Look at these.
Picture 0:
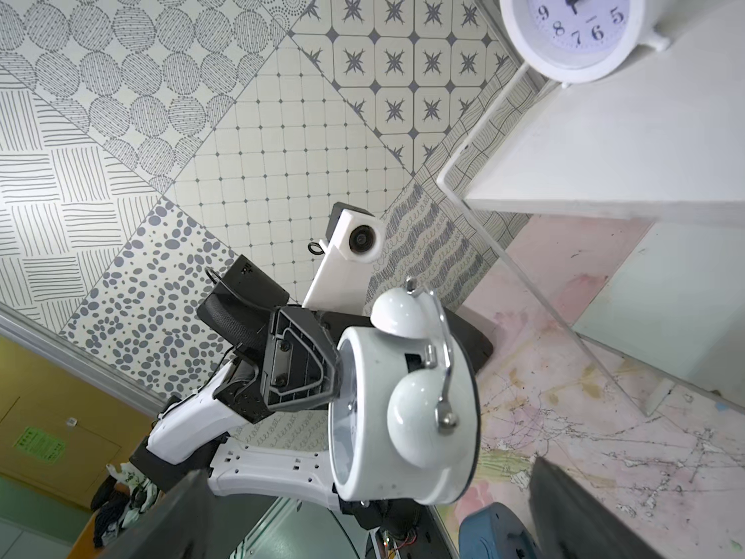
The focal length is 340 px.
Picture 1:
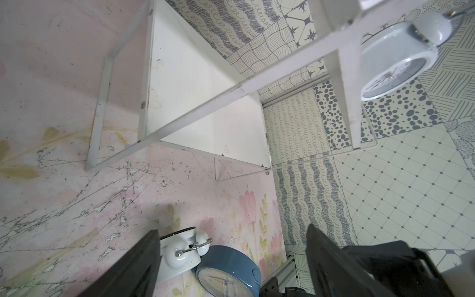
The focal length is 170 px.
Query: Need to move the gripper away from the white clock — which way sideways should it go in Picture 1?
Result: left
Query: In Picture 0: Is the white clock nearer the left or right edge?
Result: right
